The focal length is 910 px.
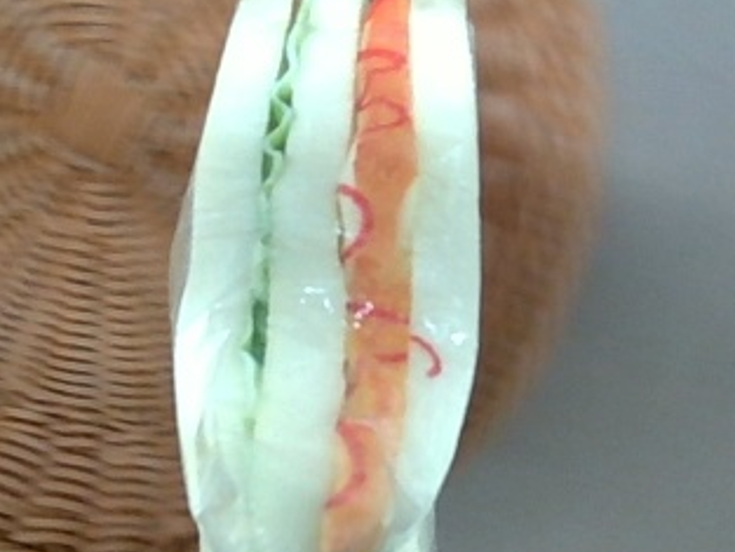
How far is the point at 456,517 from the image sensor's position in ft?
1.08

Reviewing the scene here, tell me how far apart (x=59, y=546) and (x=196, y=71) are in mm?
157

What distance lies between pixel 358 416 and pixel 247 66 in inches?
2.52

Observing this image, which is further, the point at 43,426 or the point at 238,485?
the point at 43,426

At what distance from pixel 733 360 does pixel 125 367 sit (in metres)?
0.20

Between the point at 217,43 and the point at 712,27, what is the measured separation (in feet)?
0.50

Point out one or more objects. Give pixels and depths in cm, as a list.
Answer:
- sandwich [329, 322]: 13.4 cm

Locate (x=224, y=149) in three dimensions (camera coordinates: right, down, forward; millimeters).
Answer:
(-23, -20, 146)

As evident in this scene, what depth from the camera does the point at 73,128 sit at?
0.29 meters

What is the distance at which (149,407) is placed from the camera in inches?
12.45

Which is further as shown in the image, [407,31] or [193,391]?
[407,31]

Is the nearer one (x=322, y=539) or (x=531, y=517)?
(x=322, y=539)

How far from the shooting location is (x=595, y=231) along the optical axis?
29.5 cm

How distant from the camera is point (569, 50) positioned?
22.4 cm

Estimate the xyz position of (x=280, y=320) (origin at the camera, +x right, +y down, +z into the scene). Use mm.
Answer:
(-13, 6, 134)

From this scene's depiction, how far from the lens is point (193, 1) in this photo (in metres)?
0.28

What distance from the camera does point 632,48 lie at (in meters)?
0.28

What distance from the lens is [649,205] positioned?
0.954 ft
